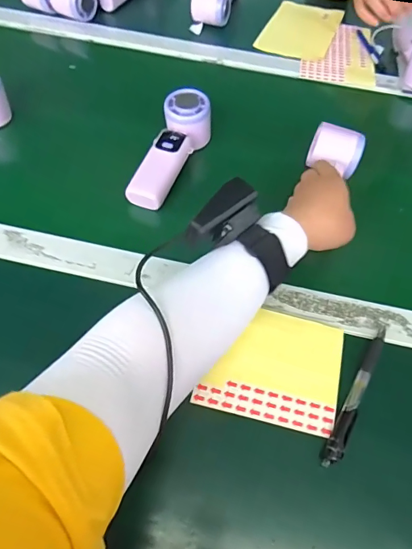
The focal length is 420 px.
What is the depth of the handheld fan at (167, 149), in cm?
50.6
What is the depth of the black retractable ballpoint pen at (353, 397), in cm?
36.5
